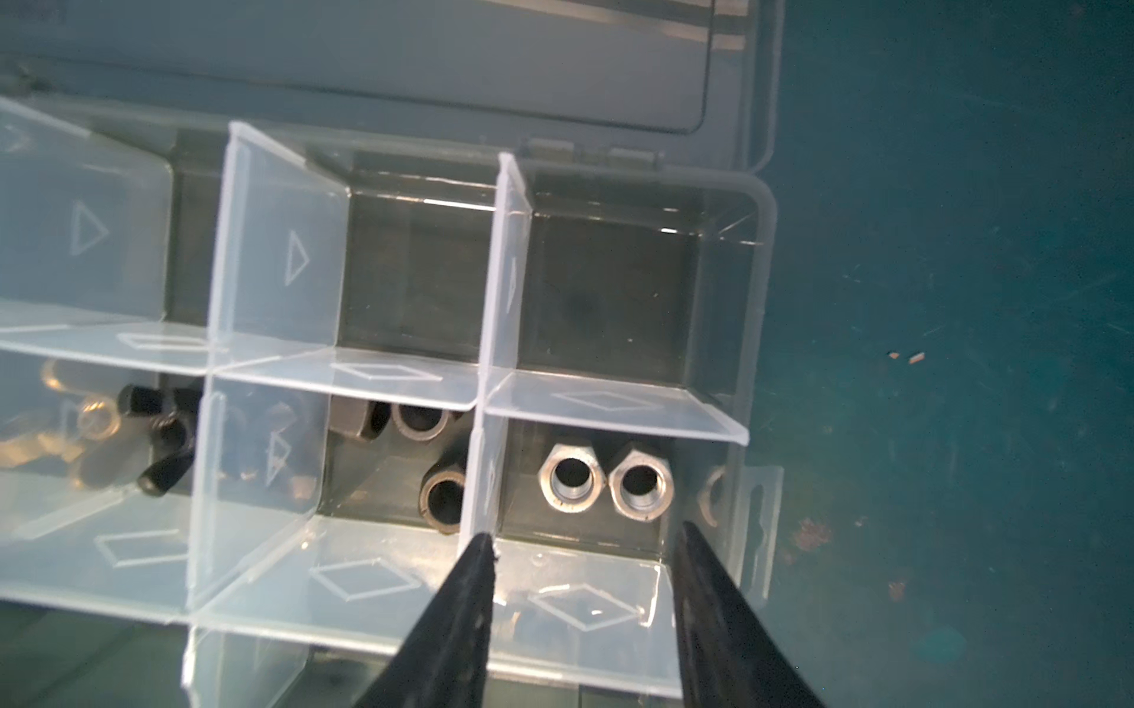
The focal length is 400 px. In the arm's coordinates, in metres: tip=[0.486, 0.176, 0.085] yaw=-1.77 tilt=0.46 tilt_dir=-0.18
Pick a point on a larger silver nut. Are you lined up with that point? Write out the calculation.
Larger silver nut: at (573, 480)
Spot straight below the gripper: (579, 486)
Error right in the picture ≈ -0.002 m
Error up in the picture ≈ 0.001 m
Picture right, in the arm's axes = (cos(yaw), sin(yaw)) = (cos(-1.77), sin(-1.77)) = (-0.198, -0.980)
Picture up, in the arm's axes = (-sin(yaw), cos(yaw)) = (0.980, -0.198)
Move = error right × picture right + error up × picture up = -0.002 × (-0.198, -0.980) + 0.001 × (0.980, -0.198) = (0.001, 0.002) m
Goal = tip + move = (0.486, 0.176) + (0.001, 0.002) = (0.487, 0.178) m
Length of the move = √(0.001² + 0.002²) = 0.002 m
Lined up (within 0.02 m)? 0.002 < 0.02, so yes
